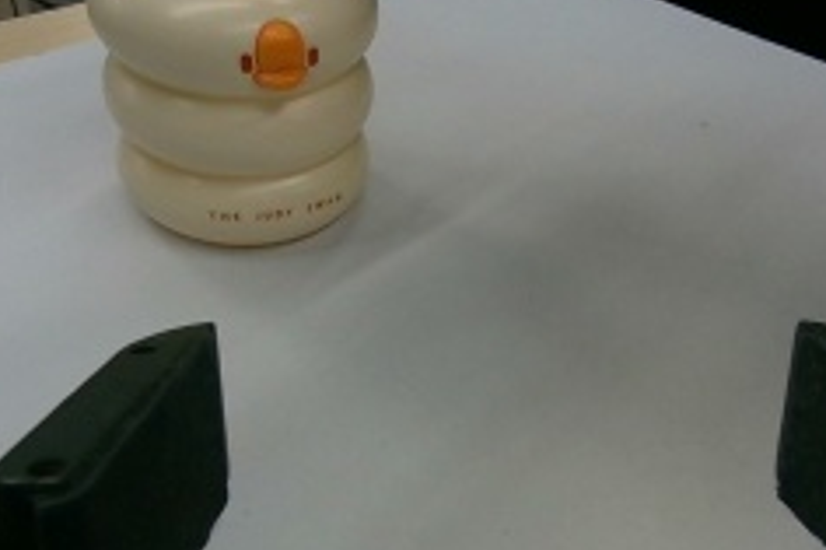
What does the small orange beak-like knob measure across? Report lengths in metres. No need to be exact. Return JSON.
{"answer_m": 0.02}
